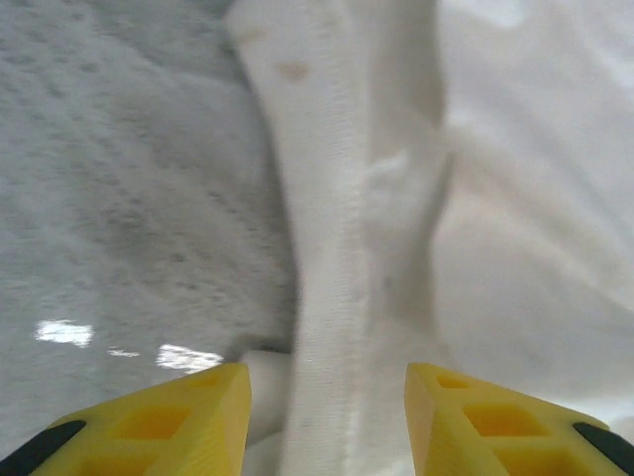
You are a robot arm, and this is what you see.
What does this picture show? It shows a yellow two-fingered gripper over a pale, rumpled cloth lying on a grey surface.
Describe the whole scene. A pale, cream-white cloth with soft folds and a stitched edge lies on a mottled grey surface. Two yellow gripper fingers with dark parts reach in from the bottom of the view. There are small brownish stains near the top of the cloth and some bright reflections on the grey surface.
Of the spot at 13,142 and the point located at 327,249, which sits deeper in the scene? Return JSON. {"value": "point located at 327,249"}
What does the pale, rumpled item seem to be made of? Fabric
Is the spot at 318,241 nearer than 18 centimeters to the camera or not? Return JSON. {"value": true}
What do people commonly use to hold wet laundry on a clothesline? Clothespins
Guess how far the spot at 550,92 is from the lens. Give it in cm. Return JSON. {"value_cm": 13.8}
